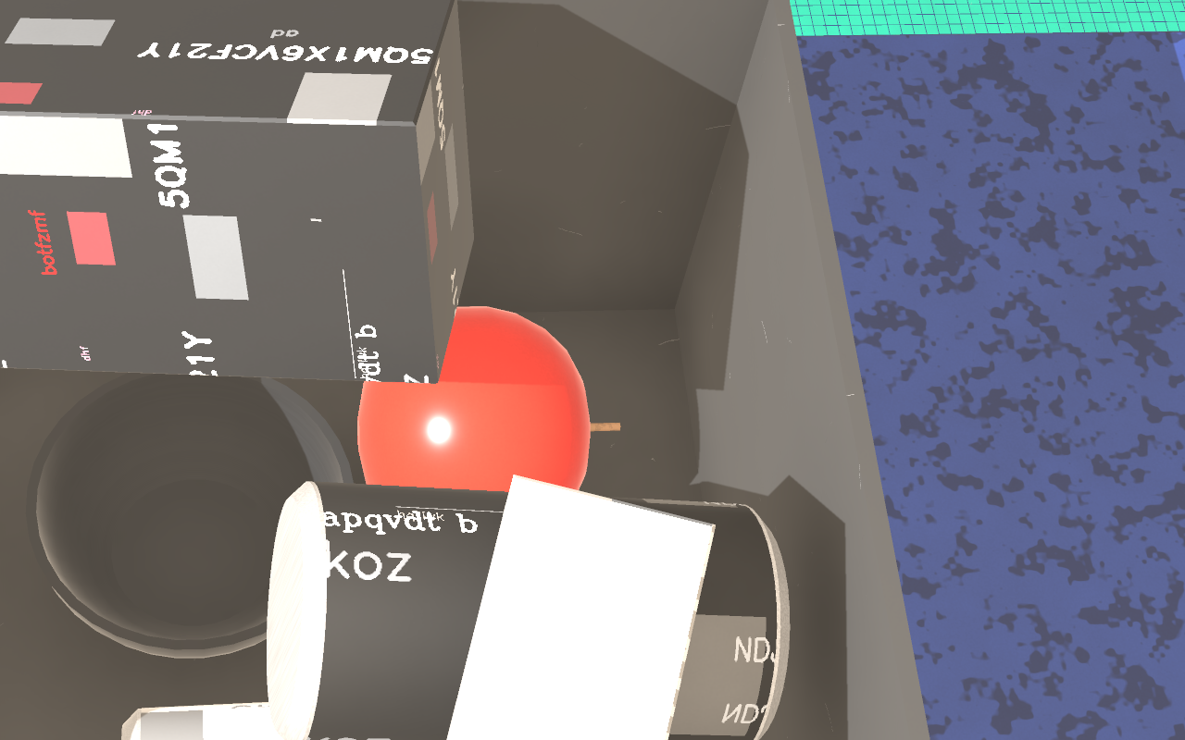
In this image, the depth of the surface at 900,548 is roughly 0.739 m.
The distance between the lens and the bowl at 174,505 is 0.705 m.
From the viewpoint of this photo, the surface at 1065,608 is 0.736 m away.
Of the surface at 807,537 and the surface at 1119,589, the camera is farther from the surface at 1119,589.
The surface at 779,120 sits 0.623 m from the camera.
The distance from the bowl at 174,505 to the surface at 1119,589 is 0.307 m.
